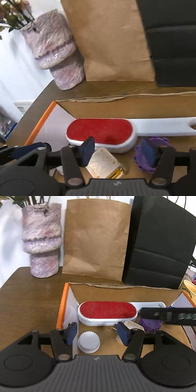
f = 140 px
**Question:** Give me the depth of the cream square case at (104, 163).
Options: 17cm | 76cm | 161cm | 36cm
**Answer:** 17cm

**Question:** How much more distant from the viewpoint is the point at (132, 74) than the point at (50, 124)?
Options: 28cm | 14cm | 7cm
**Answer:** 7cm

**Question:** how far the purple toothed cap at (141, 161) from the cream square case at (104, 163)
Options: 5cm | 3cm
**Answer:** 5cm

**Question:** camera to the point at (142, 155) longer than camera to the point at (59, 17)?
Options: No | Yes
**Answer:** No

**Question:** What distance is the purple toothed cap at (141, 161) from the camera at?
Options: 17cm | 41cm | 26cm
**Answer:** 17cm

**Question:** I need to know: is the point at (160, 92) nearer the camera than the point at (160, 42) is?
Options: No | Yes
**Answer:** No

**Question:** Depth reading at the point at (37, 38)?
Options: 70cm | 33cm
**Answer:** 33cm

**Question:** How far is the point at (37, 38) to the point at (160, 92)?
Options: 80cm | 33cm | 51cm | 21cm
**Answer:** 33cm

